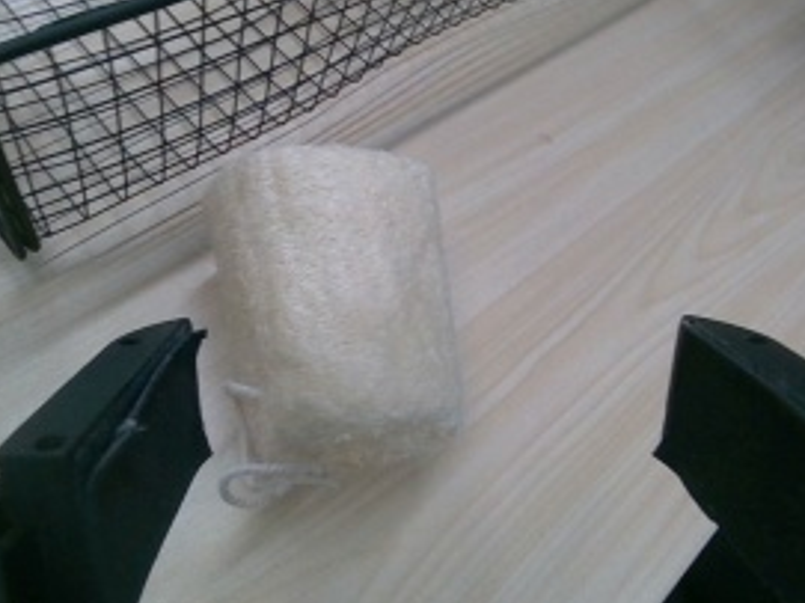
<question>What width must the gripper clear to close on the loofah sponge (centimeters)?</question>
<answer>Around 5.9 centimeters, I'd say.</answer>
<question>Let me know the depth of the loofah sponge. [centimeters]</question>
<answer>15.6 centimeters, roughly.</answer>
